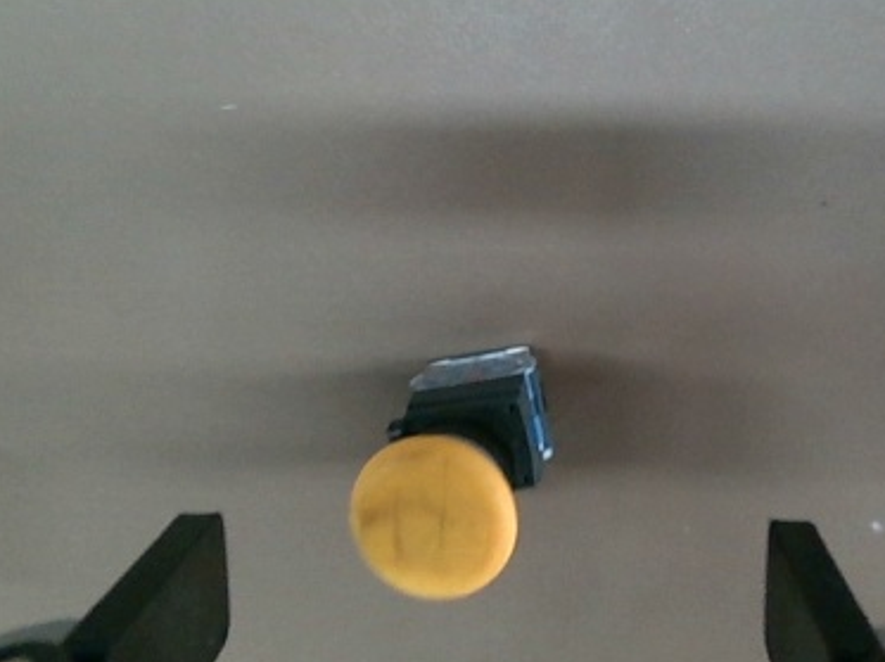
* **the yellow button side-to-side offset:** 19 millimetres left
* **the yellow button depth:** 207 millimetres
